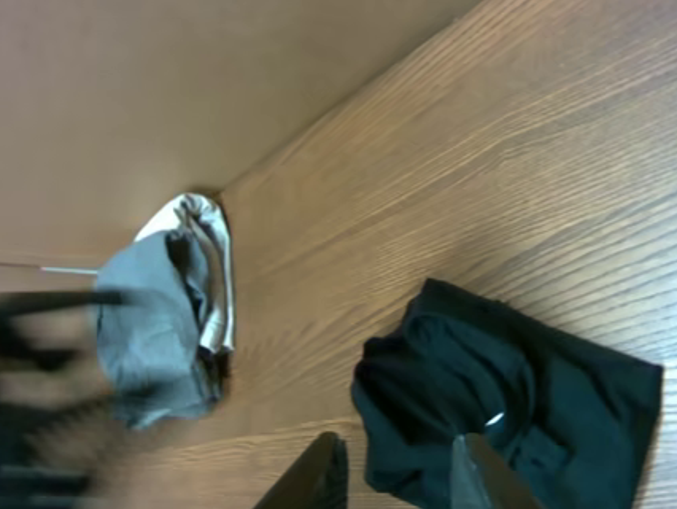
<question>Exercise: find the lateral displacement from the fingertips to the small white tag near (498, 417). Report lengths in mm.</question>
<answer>Should be 81 millimetres to the right.</answer>
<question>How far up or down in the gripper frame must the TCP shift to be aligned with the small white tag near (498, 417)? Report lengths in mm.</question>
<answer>Go 213 millimetres down.</answer>
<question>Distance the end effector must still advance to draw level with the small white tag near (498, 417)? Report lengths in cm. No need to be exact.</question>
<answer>26 centimetres ahead.</answer>
